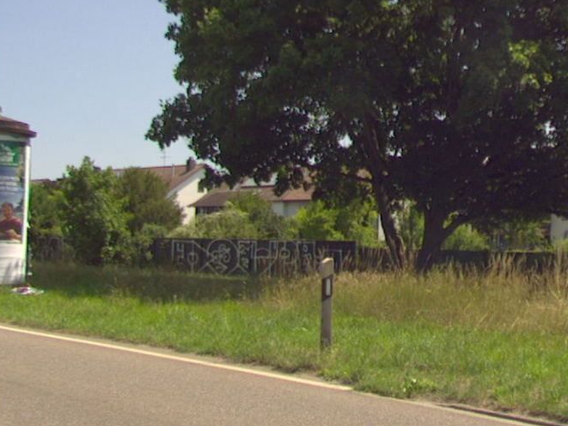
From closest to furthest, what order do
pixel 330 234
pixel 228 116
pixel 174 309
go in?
pixel 174 309 < pixel 228 116 < pixel 330 234

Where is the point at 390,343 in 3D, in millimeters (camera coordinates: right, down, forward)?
(1357, 1602, 10774)

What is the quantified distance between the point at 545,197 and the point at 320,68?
32.5 ft

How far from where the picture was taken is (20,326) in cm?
1457

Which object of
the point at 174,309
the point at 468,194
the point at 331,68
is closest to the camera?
the point at 174,309

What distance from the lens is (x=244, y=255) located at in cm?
3801

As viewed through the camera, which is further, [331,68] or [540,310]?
[331,68]

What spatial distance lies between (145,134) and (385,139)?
816 centimetres

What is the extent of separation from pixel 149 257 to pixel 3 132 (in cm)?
1873

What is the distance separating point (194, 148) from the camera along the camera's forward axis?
27.8 meters

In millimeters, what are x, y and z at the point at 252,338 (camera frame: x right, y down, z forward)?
(-360, 1510, 10791)

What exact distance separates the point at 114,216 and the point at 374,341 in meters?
32.0

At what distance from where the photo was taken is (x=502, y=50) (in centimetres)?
1913

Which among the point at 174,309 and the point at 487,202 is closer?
the point at 174,309

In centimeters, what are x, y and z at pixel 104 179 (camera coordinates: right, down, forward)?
(-801, -152, 4095)

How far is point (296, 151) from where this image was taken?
26836mm

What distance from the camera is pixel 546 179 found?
2629 centimetres

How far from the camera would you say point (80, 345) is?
40.1 feet

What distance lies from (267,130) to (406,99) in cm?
437

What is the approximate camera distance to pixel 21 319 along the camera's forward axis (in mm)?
14914

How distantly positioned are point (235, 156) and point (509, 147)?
8661mm

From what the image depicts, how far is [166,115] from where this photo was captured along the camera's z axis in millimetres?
26550

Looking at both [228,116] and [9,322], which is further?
[228,116]
